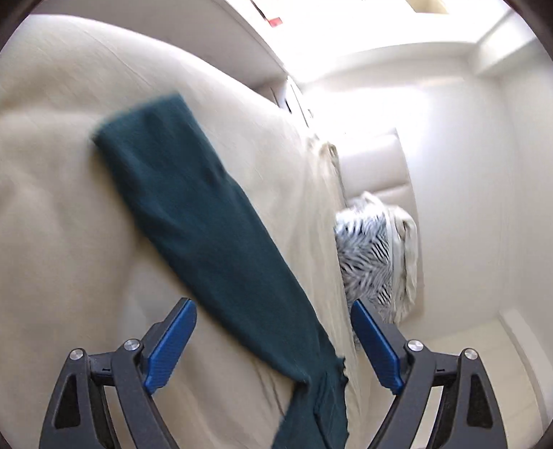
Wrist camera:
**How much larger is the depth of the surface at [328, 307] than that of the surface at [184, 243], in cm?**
37.4

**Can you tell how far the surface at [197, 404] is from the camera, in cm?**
9.6

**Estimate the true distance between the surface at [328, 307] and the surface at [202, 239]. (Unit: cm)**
44.5

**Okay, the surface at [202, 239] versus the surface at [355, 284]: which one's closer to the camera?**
surface at [202, 239]

